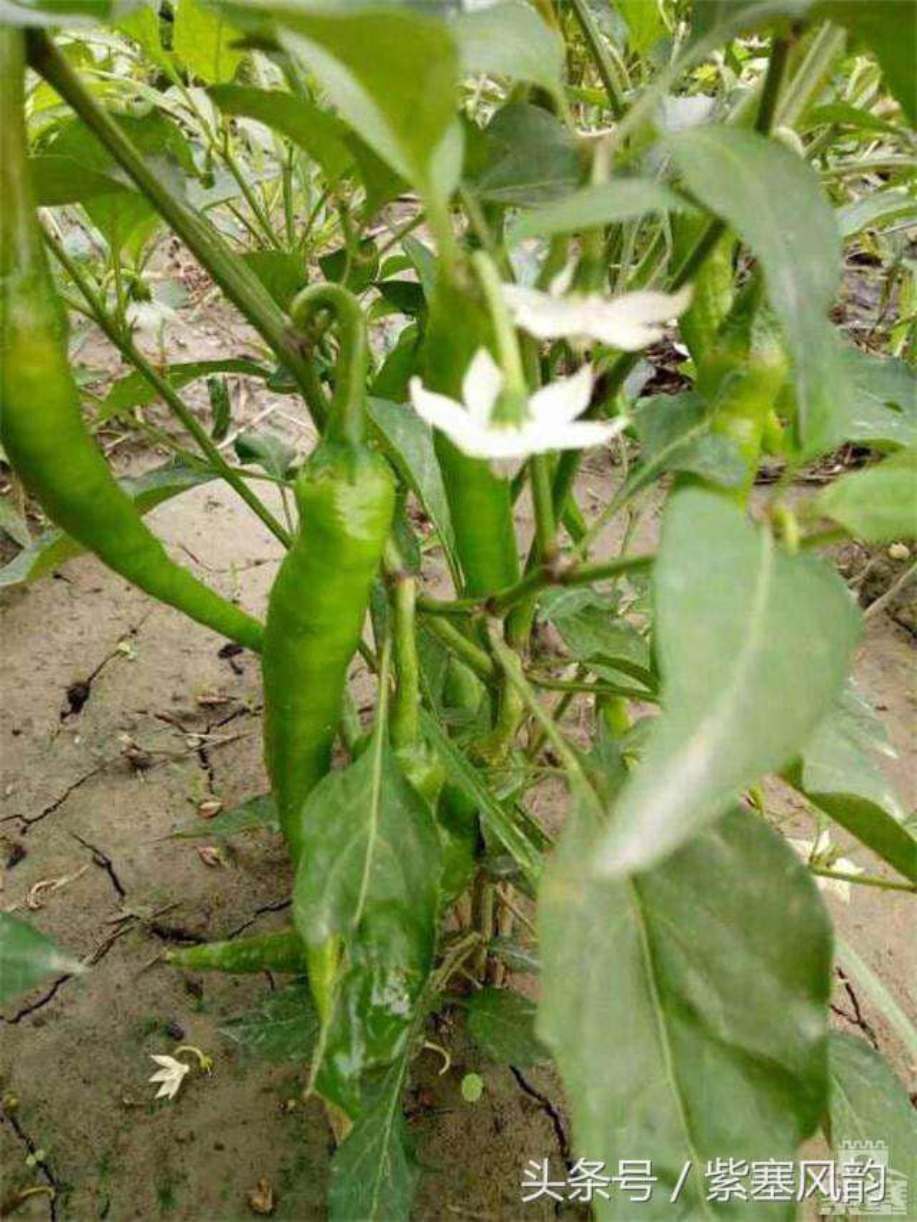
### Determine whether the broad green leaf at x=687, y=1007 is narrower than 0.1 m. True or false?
True

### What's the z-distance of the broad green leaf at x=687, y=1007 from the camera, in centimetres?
28.4

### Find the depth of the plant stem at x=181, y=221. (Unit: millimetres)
293

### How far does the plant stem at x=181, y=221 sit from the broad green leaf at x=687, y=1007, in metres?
0.164

